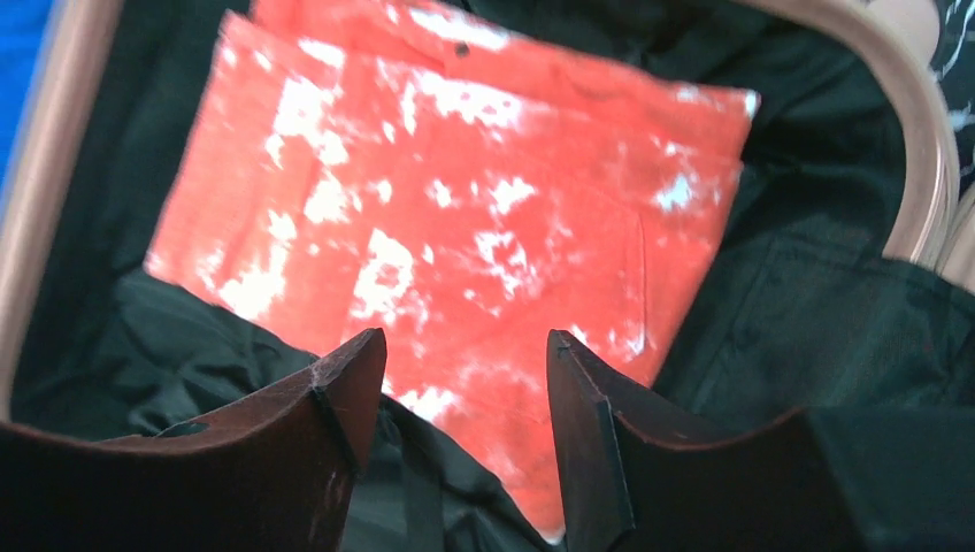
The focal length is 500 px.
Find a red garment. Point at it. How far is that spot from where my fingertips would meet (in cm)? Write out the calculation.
Where the fingertips would meet: pixel (462, 340), depth ≈ 14.9 cm
Red garment: pixel (404, 200), depth ≈ 27.8 cm
Ahead = object depth - fingertip depth = 27.8 - 14.9 = 12.9 cm
Right of the fingertips ≈ -3.9 cm
Down from the fingertips ≈ -6.2 cm
Straight-line distance = √(ahead² + right² + down²) = √(12.9² + (-3.9)² + (-6.2)²) = 14.8 cm
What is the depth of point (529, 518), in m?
0.30
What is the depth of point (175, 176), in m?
0.28
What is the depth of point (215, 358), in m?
0.36
